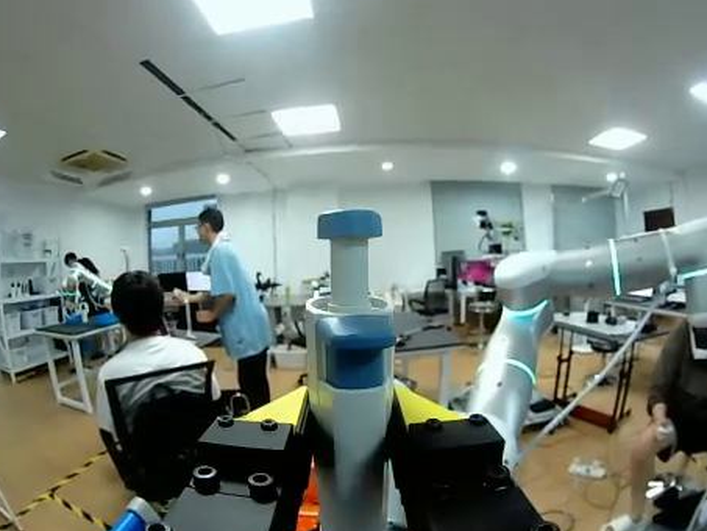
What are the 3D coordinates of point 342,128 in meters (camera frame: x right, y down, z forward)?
(-0.114, -1.470, 3.357)

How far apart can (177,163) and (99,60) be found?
8.143 feet

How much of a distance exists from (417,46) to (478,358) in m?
3.464

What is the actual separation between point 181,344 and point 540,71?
9.576 ft

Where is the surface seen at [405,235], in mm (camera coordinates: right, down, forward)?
(847, -498, 5391)

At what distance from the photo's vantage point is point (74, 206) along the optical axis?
11.933 ft

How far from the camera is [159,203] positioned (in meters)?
5.383

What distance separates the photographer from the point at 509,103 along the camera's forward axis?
2.623 m

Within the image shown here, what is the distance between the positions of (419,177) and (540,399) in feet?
12.788

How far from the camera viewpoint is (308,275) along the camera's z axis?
17.310ft

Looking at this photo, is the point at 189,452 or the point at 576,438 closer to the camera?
the point at 189,452

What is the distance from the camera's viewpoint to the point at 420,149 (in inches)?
149.91

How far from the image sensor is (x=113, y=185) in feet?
12.018

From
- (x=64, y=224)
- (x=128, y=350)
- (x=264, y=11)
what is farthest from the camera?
(x=64, y=224)

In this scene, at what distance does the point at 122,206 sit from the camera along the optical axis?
4.955 meters

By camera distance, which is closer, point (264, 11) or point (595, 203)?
point (264, 11)

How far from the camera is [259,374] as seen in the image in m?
1.809

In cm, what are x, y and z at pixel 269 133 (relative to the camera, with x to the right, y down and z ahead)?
(-89.7, -141.2, 327.0)

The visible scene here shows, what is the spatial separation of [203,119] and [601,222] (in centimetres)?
688.7

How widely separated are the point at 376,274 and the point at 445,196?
1.777 metres

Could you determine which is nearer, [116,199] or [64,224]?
[64,224]

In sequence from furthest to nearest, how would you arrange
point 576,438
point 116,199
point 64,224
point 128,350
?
point 116,199
point 64,224
point 576,438
point 128,350

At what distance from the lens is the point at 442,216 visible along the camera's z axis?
212.95 inches
